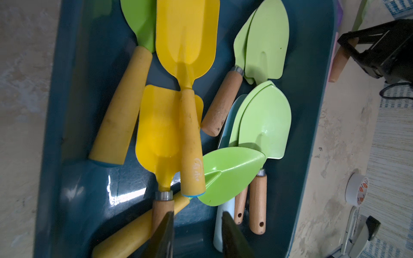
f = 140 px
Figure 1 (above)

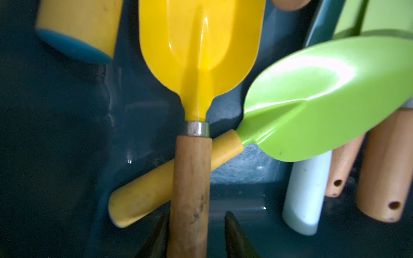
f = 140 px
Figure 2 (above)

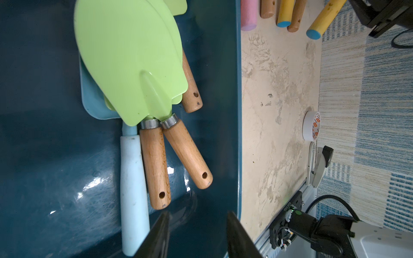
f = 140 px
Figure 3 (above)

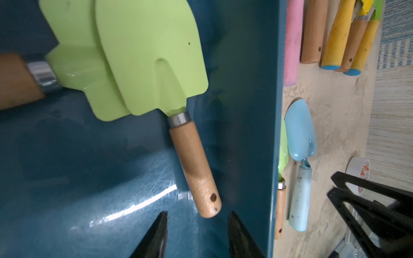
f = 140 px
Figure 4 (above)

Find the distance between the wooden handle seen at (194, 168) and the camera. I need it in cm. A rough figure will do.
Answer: The depth is 12 cm.
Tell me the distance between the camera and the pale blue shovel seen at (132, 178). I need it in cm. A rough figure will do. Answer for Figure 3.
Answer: Looks like 14 cm.
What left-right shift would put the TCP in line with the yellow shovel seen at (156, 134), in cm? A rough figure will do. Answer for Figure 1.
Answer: 5 cm left or so.
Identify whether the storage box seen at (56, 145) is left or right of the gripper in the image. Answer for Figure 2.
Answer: Left, judging by the image.
